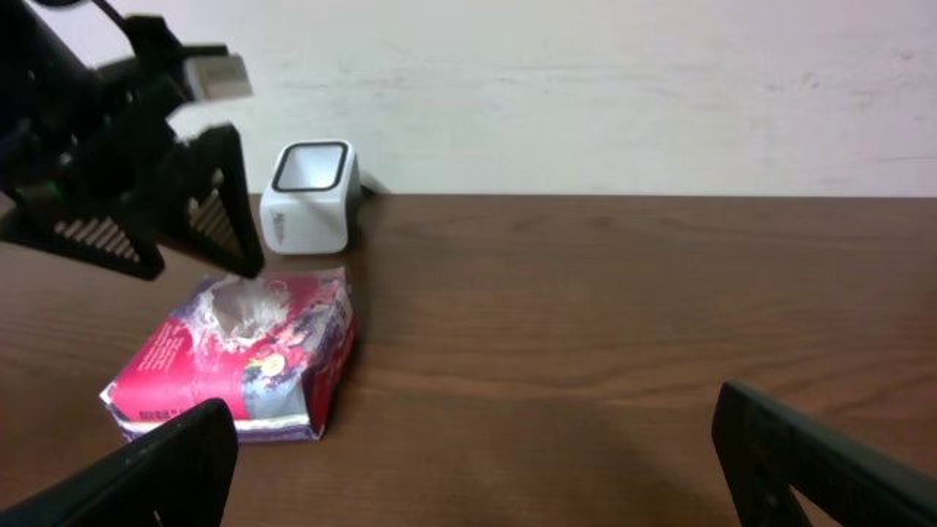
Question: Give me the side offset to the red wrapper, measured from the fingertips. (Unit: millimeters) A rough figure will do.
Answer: It's 130 mm left.

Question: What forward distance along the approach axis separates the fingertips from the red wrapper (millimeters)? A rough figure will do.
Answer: About 166 mm.

